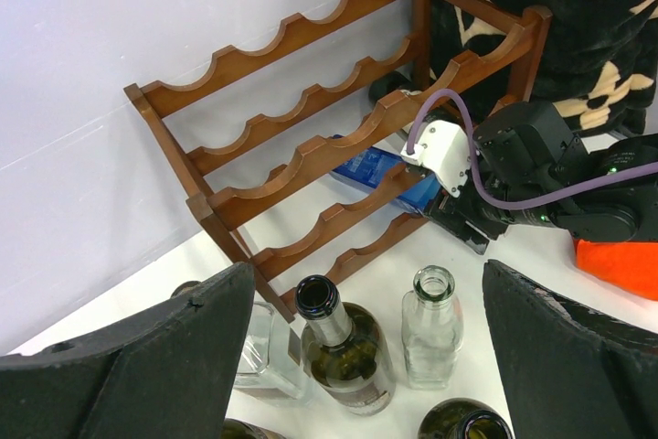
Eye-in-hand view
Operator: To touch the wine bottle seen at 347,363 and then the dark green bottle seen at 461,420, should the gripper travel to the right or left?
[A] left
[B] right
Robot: [B]
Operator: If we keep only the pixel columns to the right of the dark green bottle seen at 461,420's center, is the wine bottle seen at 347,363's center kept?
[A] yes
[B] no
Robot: [B]
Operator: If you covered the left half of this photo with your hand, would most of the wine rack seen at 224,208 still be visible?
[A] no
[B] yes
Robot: [A]
